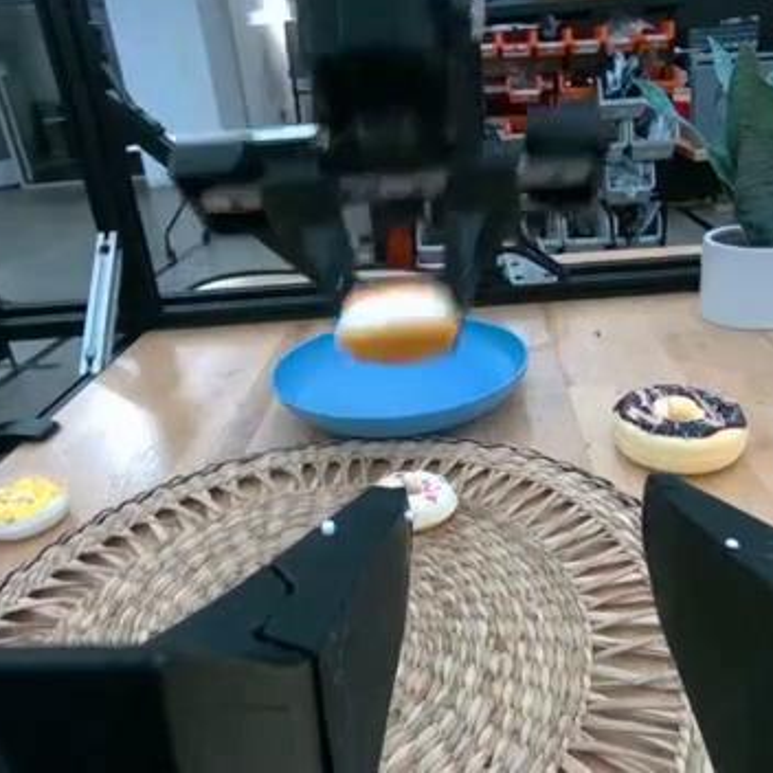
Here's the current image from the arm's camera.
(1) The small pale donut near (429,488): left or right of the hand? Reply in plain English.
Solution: To grasp the small pale donut near (429,488), the jaws have to slide left.
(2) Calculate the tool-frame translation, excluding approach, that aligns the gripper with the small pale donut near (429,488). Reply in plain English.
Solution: To center the small pale donut near (429,488) on the tool axis, the gripper moves 1.2 in to the left and 5.3 in down.
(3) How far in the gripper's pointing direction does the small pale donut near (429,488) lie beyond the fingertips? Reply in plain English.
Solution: Along where the gripper points, the separation between its tips and the small pale donut near (429,488) is 10.0 in.
